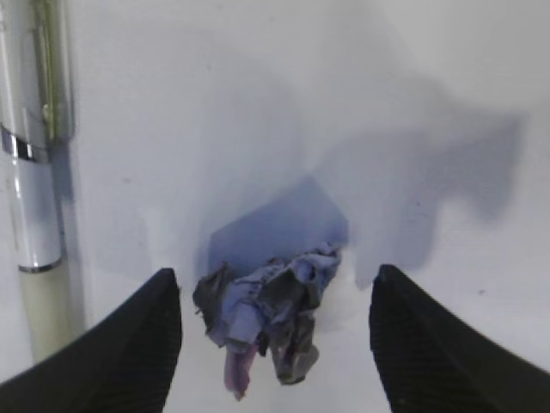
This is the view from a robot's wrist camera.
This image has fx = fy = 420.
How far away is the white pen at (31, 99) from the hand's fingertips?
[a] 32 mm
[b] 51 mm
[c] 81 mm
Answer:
c
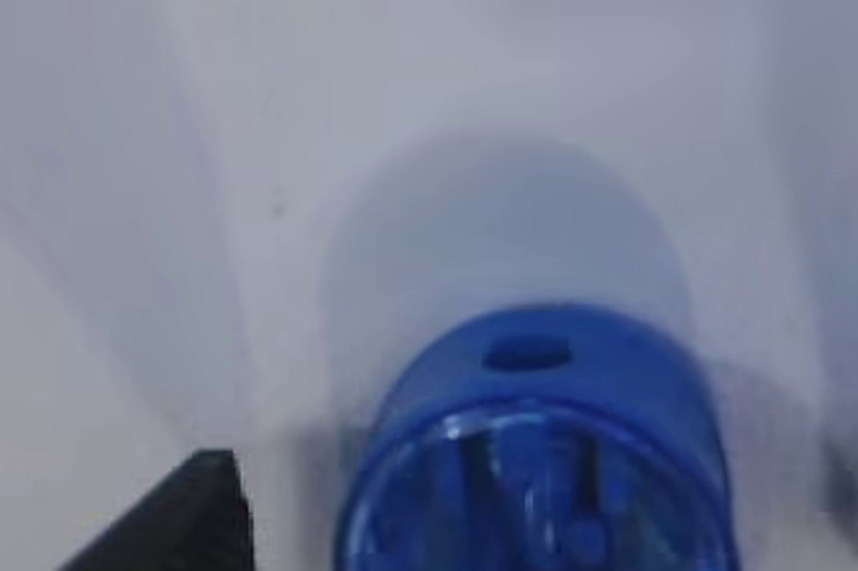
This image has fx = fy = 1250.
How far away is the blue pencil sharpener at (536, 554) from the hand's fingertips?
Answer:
11 mm
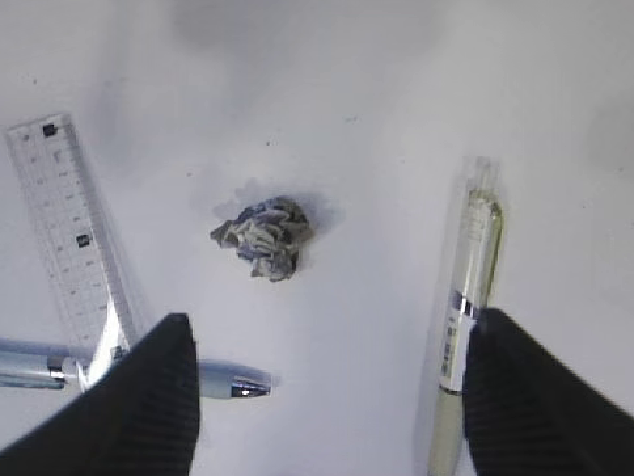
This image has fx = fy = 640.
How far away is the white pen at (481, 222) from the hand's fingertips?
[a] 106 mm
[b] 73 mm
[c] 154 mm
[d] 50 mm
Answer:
c
